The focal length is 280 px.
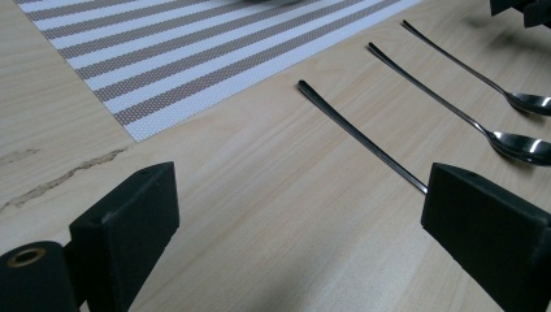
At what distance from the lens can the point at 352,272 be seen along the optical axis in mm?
147

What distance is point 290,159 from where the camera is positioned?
0.588 ft

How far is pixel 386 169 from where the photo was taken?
193 millimetres

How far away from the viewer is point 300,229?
154 mm

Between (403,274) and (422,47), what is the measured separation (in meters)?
0.254

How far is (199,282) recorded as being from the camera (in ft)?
0.421

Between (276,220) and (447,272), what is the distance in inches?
4.05

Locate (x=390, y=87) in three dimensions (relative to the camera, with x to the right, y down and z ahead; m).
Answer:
(0.101, -0.061, 0.249)

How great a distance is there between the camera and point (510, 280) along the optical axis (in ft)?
0.218

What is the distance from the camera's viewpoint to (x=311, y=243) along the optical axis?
0.151 metres

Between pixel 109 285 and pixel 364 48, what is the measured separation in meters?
0.281

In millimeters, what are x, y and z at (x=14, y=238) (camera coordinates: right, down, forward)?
(-113, 36, 121)

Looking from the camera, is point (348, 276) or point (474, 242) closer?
point (474, 242)

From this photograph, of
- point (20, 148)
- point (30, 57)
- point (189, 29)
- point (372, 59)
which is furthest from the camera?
point (372, 59)

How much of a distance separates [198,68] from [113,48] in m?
0.059

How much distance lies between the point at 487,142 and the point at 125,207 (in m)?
0.276

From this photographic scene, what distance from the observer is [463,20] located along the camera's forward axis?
1.229ft

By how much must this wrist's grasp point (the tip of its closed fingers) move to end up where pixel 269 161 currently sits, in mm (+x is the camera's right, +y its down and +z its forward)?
(-13, -4, 61)

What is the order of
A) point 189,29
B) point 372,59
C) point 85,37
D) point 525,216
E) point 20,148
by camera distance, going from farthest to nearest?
point 372,59 → point 189,29 → point 85,37 → point 20,148 → point 525,216

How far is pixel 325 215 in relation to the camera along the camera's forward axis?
0.163 meters

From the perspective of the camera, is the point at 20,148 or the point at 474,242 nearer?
the point at 474,242

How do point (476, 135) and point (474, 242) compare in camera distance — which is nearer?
point (474, 242)

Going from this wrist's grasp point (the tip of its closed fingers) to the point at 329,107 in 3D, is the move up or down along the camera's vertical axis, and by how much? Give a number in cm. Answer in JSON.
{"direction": "up", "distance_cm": 4.5}

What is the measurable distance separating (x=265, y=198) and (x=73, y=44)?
0.169 metres

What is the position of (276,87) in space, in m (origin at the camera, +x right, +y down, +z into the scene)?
(0.000, -0.052, 0.214)

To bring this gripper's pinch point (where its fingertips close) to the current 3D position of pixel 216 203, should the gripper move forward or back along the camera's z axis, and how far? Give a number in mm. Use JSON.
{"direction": "forward", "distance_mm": 38}

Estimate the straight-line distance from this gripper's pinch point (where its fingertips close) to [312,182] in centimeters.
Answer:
6.2
